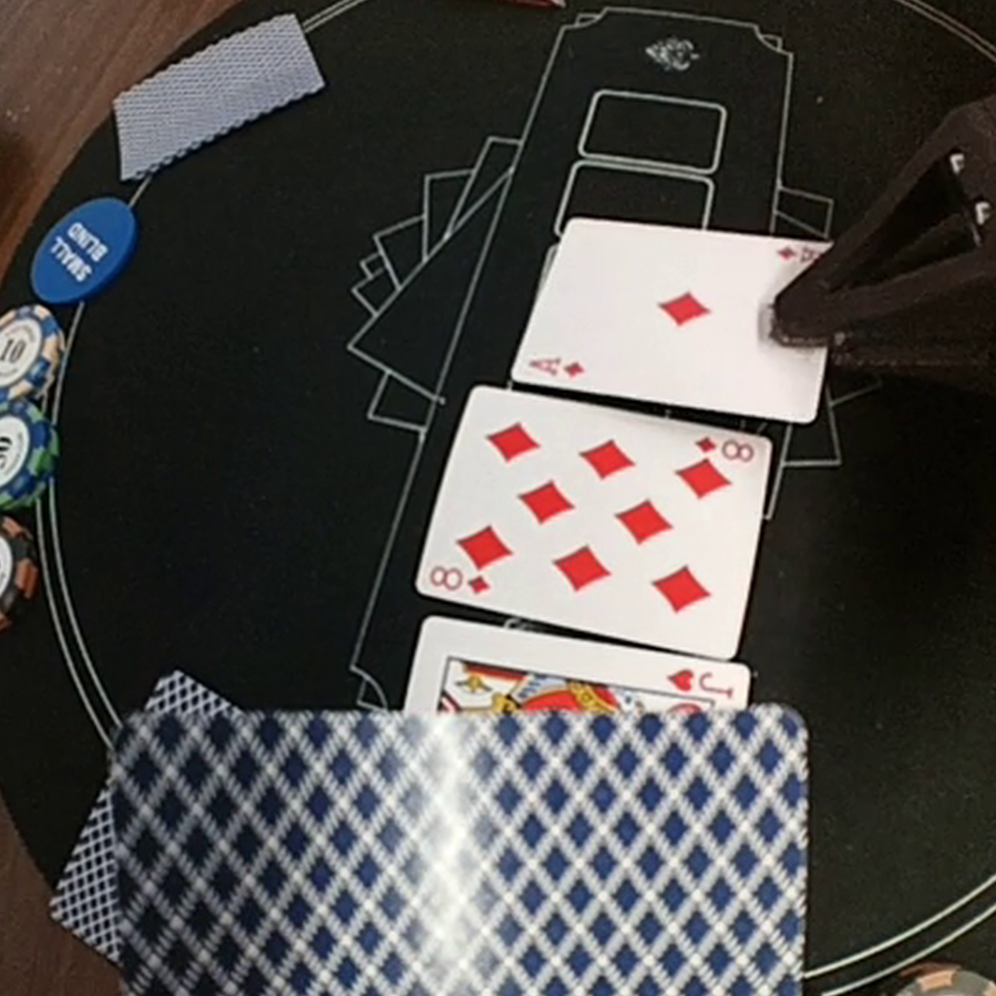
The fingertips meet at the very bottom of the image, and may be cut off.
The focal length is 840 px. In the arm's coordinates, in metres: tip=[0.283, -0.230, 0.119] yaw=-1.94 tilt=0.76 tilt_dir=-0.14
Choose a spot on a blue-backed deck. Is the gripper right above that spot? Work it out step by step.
Blue-backed deck: pixel (470, 917)
Spot straight below the gripper: (488, 990)
Error right in the picture ≈ 0.006 m, ignoring height (the point only appears left of the landing spot because of the viewpoint)
Error up in the picture ≈ 0.014 m
Picture right, in the arm's axes = (cos(yaw), sin(yaw)) = (cos(-1.94), sin(-1.94)) = (-0.361, -0.933)
Picture up, in the arm's axes = (-sin(yaw), cos(yaw)) = (0.933, -0.361)
Move = error right * picture right + error up * picture up = 0.006 * (-0.361, -0.933) + 0.014 * (0.933, -0.361) = (0.011, -0.011) m
New position = tip + move = (0.283, -0.230) + (0.011, -0.011) = (0.294, -0.241) m
Distance to move = sqrt(0.011^2 + (-0.011)^2) = 0.016 m
Lined up (within 0.02 m)? 0.016 < 0.02, so yes
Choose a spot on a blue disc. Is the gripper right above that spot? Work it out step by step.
Blue disc: pixel (80, 252)
Spot straight below the gripper: (488, 990)
Error right in the picture ≈ -0.178 m
Error up in the picture ≈ 0.216 m
Picture right, in the arm's axes = (cos(yaw), sin(yaw)) = (cos(-1.94), sin(-1.94)) = (-0.361, -0.933)
Picture up, in the arm's axes = (-sin(yaw), cos(yaw)) = (0.933, -0.361)
Move = error right * picture right + error up * picture up = -0.178 * (-0.361, -0.933) + 0.216 * (0.933, -0.361) = (0.266, 0.088) m
New position = tip + move = (0.283, -0.230) + (0.266, 0.088) = (0.549, -0.142) m
Distance to move = sqrt(0.266^2 + 0.088^2) = 0.280 m
Lined up (within 0.02 m)? 0.280 >= 0.02, so no
